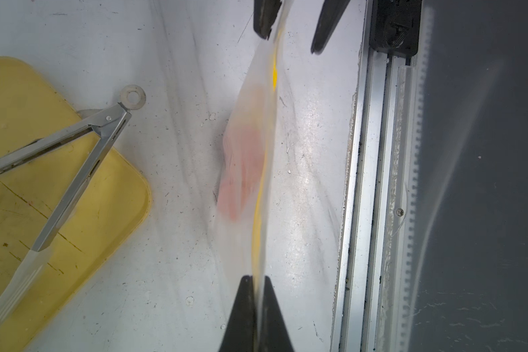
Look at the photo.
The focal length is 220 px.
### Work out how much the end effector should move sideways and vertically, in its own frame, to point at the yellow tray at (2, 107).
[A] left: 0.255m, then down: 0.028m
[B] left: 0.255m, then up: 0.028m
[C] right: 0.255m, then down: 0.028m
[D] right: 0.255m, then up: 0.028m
B

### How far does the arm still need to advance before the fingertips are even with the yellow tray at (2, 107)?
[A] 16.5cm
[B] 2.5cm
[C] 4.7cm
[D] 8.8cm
A

